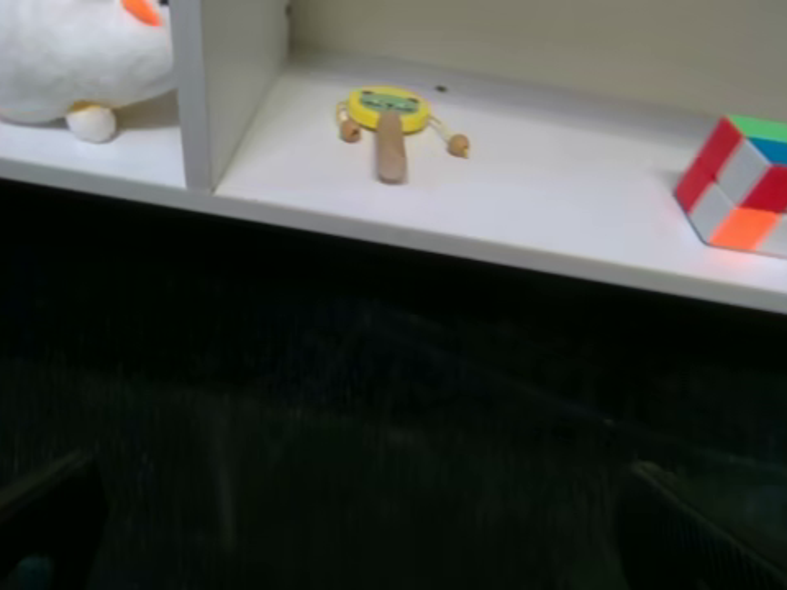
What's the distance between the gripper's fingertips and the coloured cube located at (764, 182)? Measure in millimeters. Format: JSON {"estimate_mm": 253}
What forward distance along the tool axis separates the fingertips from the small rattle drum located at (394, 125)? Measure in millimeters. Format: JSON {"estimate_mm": 243}
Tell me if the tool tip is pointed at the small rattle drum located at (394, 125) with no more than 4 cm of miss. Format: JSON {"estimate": true}
